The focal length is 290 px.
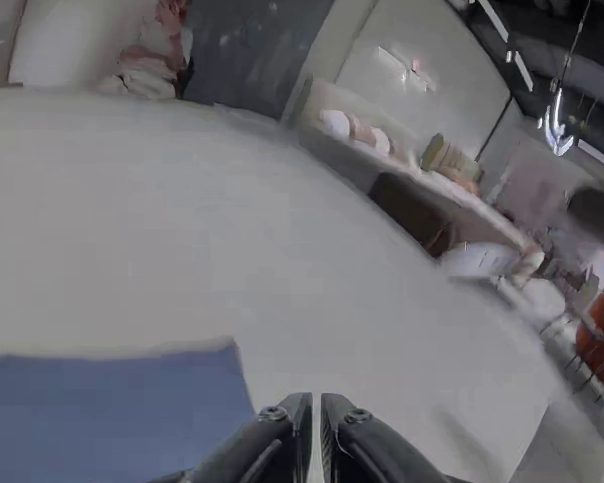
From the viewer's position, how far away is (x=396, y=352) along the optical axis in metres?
0.308

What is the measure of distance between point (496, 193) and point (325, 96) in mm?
4741

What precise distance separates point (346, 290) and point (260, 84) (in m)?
2.871

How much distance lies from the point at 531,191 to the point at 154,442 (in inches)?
260.26

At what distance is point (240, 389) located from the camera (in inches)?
7.60

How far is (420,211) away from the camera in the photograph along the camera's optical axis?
1.615 meters

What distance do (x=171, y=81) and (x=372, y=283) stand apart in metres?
1.619

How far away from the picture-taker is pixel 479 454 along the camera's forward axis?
0.687ft

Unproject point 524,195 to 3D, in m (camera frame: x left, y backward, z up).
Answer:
(-4.523, -4.732, 1.095)

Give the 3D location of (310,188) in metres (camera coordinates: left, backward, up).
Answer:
(-0.019, -0.690, 0.129)

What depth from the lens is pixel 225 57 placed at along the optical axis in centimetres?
234.3

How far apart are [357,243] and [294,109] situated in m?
2.809

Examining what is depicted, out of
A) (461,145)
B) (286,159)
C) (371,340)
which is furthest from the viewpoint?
(461,145)

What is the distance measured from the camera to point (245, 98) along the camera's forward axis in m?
2.692

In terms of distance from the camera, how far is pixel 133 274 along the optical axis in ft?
0.804

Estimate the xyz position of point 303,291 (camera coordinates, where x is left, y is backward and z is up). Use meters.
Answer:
(-0.002, -0.335, -0.059)

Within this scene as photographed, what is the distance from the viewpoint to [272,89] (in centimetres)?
275.6

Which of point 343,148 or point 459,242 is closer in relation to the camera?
point 459,242

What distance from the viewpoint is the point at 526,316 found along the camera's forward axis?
254.5 centimetres

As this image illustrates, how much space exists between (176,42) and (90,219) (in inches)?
61.91

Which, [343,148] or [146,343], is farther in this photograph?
[343,148]

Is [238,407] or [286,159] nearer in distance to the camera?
[238,407]

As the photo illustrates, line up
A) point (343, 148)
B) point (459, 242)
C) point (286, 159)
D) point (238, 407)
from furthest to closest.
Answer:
point (343, 148), point (459, 242), point (286, 159), point (238, 407)
